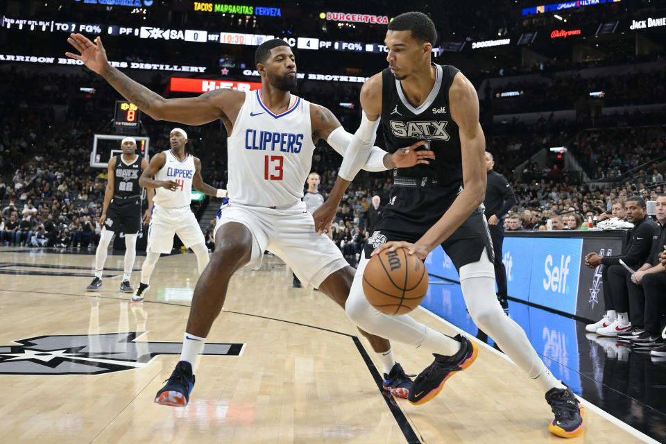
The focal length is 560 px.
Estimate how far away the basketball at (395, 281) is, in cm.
251.2
